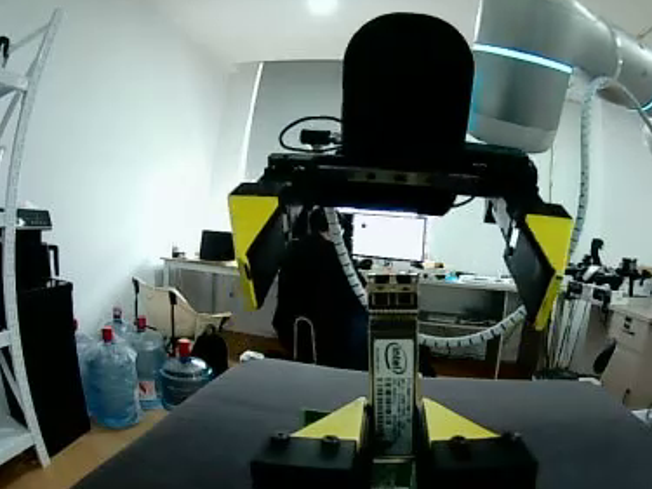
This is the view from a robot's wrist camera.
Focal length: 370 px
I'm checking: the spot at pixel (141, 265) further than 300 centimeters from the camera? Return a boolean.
false
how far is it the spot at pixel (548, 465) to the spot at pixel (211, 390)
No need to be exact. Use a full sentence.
Going straight from the spot at pixel (548, 465) to the spot at pixel (211, 390) covers 48 centimeters.
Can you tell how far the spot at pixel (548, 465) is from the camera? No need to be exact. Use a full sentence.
The distance between the lens and the spot at pixel (548, 465) is 31 centimeters.
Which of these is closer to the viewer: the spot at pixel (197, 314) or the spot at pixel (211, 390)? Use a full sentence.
Between the spot at pixel (197, 314) and the spot at pixel (211, 390), the one closer to the camera is the spot at pixel (211, 390).
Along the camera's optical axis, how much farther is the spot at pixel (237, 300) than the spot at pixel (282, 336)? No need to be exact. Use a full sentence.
The extra depth of the spot at pixel (237, 300) over the spot at pixel (282, 336) is 136 centimeters.
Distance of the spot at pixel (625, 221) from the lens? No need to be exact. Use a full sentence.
Looking through the camera, the spot at pixel (625, 221) is about 232 centimeters away.
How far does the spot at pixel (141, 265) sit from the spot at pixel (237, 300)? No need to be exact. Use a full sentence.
Between the spot at pixel (237, 300) and the spot at pixel (141, 265), the distance is 110 centimeters.
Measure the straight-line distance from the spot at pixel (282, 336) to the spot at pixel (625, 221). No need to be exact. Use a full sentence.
The spot at pixel (282, 336) and the spot at pixel (625, 221) sit about 285 centimeters from each other.
